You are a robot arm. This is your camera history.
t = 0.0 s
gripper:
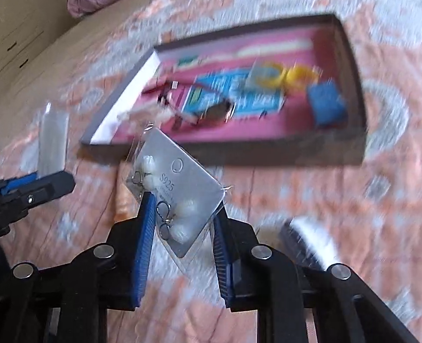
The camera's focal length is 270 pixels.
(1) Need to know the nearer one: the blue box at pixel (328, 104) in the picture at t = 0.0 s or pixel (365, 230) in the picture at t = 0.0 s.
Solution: pixel (365, 230) in the picture at t = 0.0 s
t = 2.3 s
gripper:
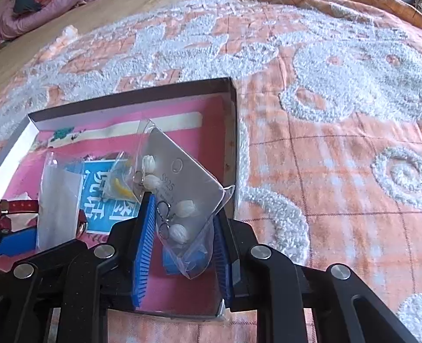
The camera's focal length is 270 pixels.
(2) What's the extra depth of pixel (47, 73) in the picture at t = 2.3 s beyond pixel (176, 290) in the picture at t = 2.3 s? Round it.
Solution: 32 centimeters
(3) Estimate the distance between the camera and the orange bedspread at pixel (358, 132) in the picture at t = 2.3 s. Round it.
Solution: 22 centimeters
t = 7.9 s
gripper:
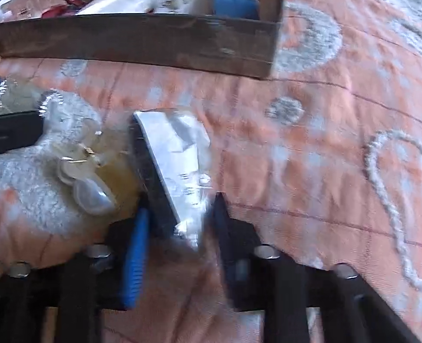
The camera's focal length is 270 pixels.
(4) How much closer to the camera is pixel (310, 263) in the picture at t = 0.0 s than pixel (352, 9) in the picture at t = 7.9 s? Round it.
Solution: 4 centimeters
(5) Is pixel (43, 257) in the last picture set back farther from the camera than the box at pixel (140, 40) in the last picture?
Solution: no
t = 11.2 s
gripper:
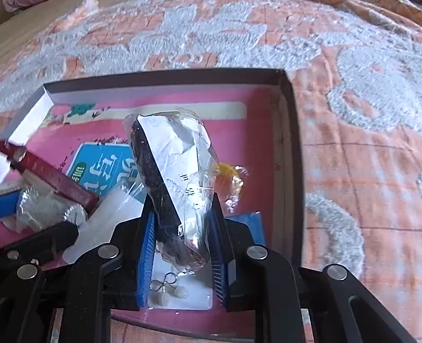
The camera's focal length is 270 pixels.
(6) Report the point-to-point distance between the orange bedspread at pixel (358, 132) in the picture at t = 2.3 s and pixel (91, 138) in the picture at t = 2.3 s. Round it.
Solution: 30 centimeters
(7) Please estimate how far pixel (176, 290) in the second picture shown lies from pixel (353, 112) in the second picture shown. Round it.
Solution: 23 centimeters
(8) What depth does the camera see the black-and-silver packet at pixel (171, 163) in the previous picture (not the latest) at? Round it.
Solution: 11 centimeters
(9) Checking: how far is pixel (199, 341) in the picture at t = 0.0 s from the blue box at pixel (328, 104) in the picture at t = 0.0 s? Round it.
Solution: 21 centimeters
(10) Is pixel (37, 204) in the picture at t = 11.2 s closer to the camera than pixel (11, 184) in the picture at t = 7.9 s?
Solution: no
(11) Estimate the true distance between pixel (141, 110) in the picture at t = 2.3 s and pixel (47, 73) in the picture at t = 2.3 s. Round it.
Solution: 37 centimeters
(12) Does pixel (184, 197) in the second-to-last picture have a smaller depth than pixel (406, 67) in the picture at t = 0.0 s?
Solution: yes
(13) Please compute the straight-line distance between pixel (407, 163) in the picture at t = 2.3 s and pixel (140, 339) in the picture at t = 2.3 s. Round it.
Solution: 25 centimeters
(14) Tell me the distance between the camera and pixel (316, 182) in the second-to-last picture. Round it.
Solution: 12 centimeters
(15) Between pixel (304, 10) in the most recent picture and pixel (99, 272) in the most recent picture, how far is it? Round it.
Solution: 53 centimeters
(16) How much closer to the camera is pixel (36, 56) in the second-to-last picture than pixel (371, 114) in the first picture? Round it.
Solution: 5 centimeters
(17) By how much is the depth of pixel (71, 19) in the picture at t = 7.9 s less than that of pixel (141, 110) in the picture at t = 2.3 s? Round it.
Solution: 17 centimeters
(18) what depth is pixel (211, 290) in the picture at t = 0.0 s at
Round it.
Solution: 19 centimeters
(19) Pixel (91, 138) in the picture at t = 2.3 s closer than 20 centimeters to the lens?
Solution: no
